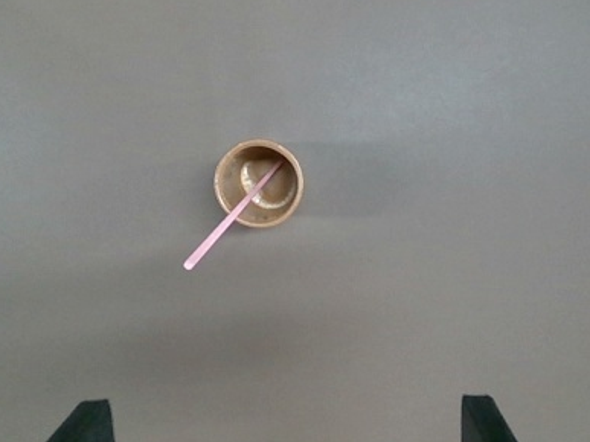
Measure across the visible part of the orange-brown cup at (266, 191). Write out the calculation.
True size ≈ 9.0 cm
Endpoints: (228, 152), (290, 215)
Size in pixels = √((290 - 228)² + (215 - 152)²) = 88 px
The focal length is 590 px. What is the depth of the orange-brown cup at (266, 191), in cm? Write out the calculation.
Distance = focal length · true size / size in pixels = 590 · 9.0 / 88 = 60.3 cm
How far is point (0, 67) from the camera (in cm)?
65.5
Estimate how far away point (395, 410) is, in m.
0.68
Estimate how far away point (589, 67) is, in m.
0.65
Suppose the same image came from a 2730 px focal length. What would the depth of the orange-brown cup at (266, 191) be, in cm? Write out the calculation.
Distance = focal length · true size / size in pixels = 2730 · 9.0 / 88 = 279.2 cm
